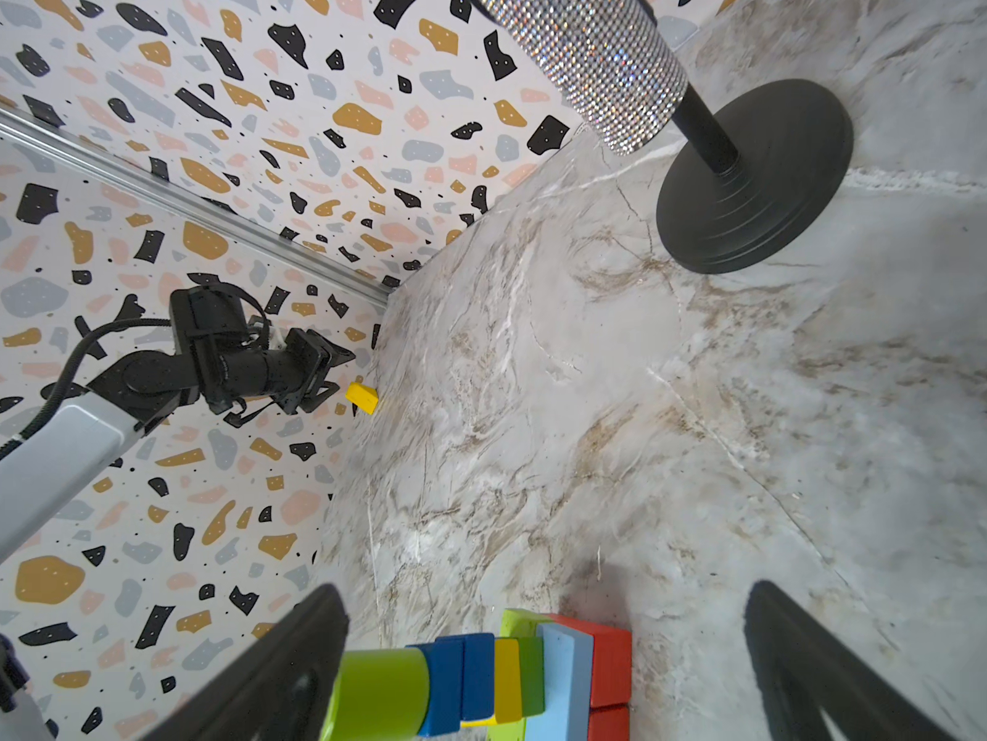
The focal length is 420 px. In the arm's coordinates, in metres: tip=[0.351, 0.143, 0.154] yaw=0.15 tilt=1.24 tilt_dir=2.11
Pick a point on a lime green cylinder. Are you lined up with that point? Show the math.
Lime green cylinder: at (384, 680)
Where the gripper would land if lowered straight down: (791, 631)
Offset right in the picture ≈ -0.108 m
Offset up in the picture ≈ -0.014 m
Picture right, in the arm's axes = (cos(yaw), sin(yaw)) = (cos(0.15), sin(0.15)) = (0.989, 0.149)
Picture up, in the arm's axes = (-sin(yaw), cos(yaw)) = (-0.149, 0.989)
Move = offset right × picture right + offset up × picture up = -0.108 × (0.989, 0.149) + (-0.014) × (-0.149, 0.989) = (-0.105, -0.030) m
New position = tip + move = (0.351, 0.143) + (-0.105, -0.030) = (0.246, 0.113) m
Length of the move = √((-0.105)² + (-0.030)²) = 0.109 m
Lined up (within 0.02 m)? 0.109 ≥ 0.02, so no
